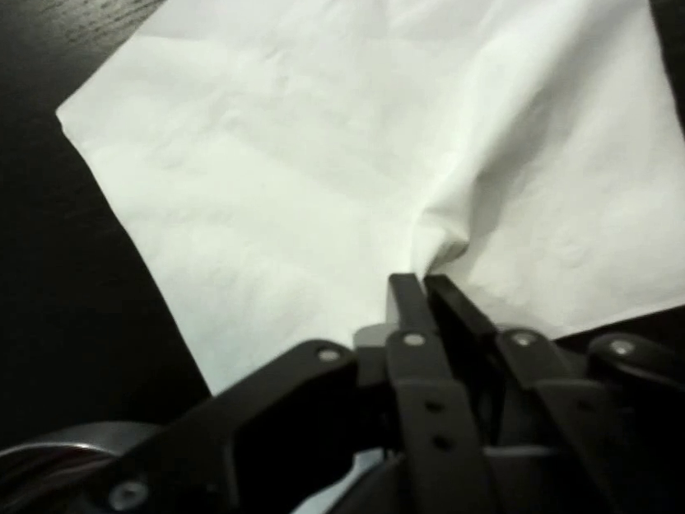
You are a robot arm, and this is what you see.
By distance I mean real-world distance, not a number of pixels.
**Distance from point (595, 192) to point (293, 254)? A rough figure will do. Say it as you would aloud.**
Nine centimetres.

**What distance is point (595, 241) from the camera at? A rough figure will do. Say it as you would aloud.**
Eighteen centimetres.

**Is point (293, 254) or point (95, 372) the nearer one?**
Point (293, 254).

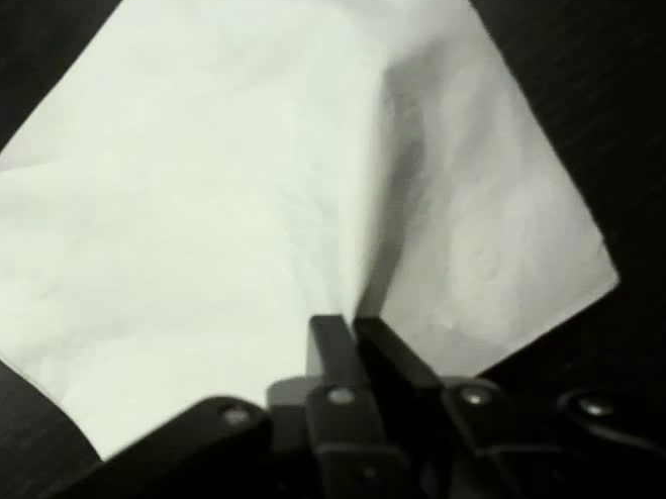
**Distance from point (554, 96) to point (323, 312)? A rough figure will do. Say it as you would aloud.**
Nine centimetres.

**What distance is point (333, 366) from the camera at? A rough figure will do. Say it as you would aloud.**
Fifteen centimetres.

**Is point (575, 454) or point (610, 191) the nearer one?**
Point (575, 454).

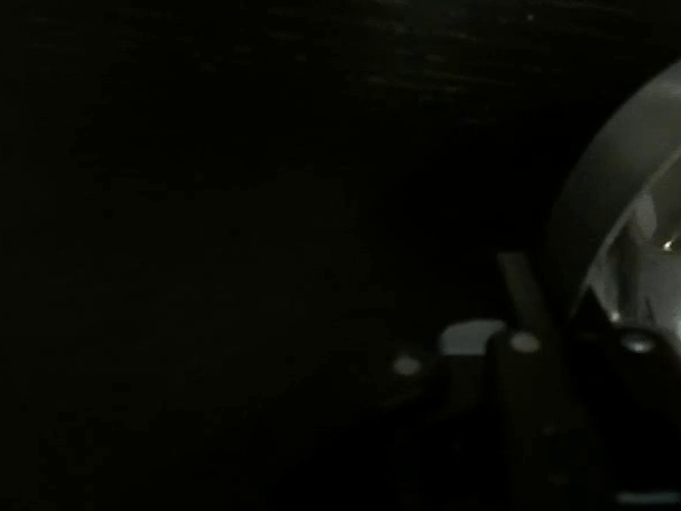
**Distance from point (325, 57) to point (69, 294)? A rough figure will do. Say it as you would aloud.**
Eight centimetres.

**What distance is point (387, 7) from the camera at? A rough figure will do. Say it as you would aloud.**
Nineteen centimetres.

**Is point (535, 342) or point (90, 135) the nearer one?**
Point (535, 342).

